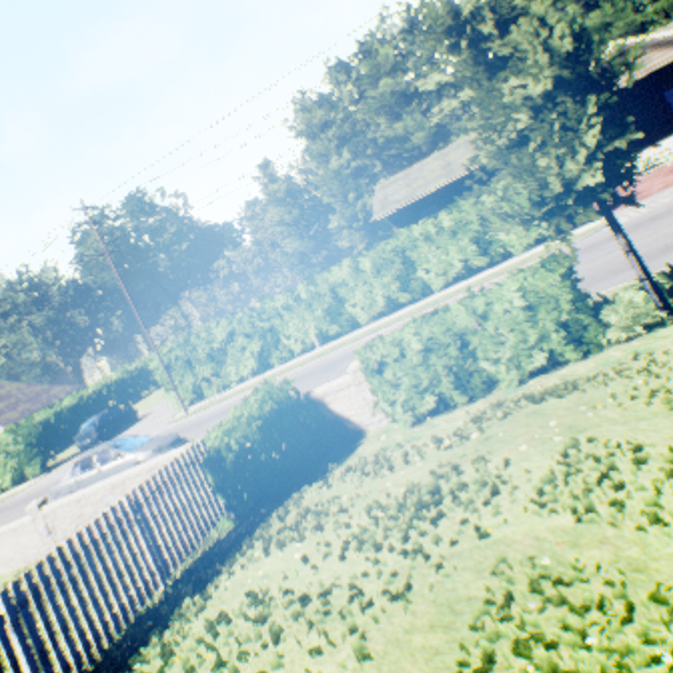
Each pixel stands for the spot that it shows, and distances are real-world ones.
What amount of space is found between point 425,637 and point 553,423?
406cm

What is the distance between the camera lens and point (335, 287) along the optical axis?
107 feet

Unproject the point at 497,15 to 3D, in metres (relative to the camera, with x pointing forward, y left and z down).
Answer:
(10.48, -2.63, -5.36)

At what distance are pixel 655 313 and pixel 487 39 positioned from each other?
17.9 ft

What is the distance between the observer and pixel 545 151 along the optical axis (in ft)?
35.3

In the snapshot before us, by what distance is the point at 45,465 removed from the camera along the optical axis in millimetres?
38522

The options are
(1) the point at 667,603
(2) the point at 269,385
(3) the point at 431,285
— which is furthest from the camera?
(3) the point at 431,285

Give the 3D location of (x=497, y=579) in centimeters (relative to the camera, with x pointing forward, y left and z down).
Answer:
(530, -110, 171)

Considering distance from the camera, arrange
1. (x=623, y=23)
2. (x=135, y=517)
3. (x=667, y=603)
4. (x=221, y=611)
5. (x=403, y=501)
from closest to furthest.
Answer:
(x=667, y=603)
(x=221, y=611)
(x=403, y=501)
(x=135, y=517)
(x=623, y=23)

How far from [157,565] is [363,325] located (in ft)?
77.8

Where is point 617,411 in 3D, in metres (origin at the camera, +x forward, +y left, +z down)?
(7.98, -3.02, 0.74)

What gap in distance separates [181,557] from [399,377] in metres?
5.65

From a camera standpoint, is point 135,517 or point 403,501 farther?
point 135,517

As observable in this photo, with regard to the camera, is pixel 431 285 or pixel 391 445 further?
pixel 431 285

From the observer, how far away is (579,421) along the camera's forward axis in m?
8.00

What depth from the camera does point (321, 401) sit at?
14574 mm

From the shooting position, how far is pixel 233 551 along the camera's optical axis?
29.9ft

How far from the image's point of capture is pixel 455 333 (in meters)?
12.7

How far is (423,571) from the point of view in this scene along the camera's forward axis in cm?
588

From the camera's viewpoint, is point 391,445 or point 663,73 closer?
point 391,445

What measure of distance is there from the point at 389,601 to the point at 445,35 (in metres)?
9.41

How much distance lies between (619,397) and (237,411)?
7.59m

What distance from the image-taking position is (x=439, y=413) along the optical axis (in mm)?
13308
